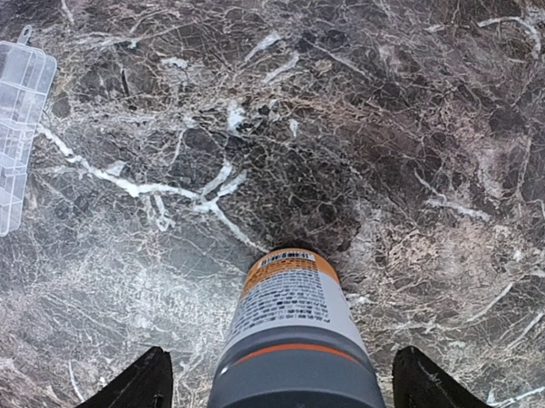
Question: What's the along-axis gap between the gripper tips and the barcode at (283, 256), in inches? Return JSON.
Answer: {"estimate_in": 2.4}

